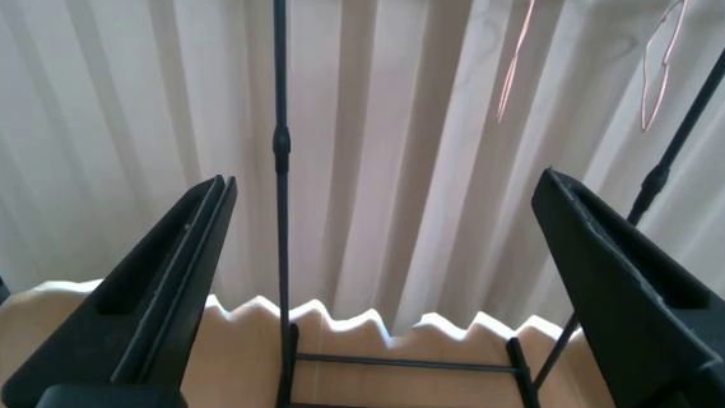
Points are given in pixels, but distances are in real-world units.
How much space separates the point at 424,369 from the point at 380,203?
59.1 cm

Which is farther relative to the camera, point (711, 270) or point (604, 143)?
point (711, 270)

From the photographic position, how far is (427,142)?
1040 mm

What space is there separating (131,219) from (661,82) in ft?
4.782

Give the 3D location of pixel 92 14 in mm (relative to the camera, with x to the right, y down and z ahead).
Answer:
(-583, -409, 891)

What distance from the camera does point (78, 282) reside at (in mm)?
1468

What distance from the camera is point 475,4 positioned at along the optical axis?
0.805 metres

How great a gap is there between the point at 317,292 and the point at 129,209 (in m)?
0.638

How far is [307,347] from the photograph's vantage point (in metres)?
1.390

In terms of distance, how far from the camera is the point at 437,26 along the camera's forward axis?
0.895 m

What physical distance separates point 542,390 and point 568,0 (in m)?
1.131

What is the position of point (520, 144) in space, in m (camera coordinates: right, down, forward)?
(0.389, -0.146, 1.038)

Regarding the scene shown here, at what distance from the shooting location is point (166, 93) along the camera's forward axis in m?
0.993

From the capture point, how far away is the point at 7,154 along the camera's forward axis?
1122mm

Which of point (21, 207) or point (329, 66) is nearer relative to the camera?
point (329, 66)

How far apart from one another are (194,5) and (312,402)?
1.092 metres

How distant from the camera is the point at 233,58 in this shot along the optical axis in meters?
0.947

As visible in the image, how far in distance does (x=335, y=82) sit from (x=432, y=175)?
32.0 centimetres

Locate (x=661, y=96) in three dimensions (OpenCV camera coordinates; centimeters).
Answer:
(69.9, -25.2, 98.8)

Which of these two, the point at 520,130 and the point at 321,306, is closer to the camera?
the point at 520,130

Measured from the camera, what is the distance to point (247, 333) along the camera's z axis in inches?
55.73
